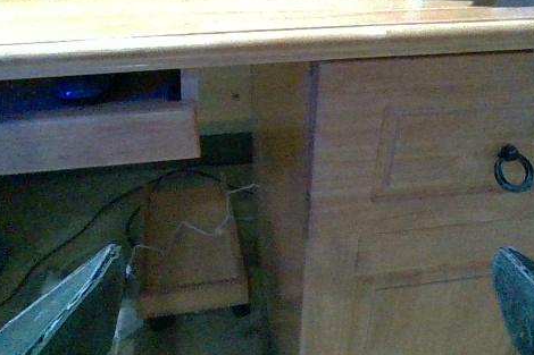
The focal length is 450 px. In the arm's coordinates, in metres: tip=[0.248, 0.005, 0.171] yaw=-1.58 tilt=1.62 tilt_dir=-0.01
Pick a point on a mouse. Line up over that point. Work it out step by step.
Mouse: at (80, 90)
Going straight down, the gripper lands at: (302, 340)
Offset right in the image ≈ -0.161 m
Offset up in the image ≈ 0.267 m
Image right, in the arm's axes = (cos(yaw), sin(yaw)) = (cos(-1.58), sin(-1.58)) = (-0.009, -1.000)
Image up, in the arm's axes = (-sin(yaw), cos(yaw)) = (1.000, -0.009)
Move = offset right × image right + offset up × image up = -0.161 × (-0.009, -1.000) + 0.267 × (1.000, -0.009) = (0.268, 0.159) m
Goal = tip + move = (0.248, 0.005) + (0.268, 0.159) = (0.516, 0.164) m
Length of the move = √(0.268² + 0.159²) = 0.312 m
Lined up to begin with (within 0.02 m)? 0.312 ≥ 0.02, so no
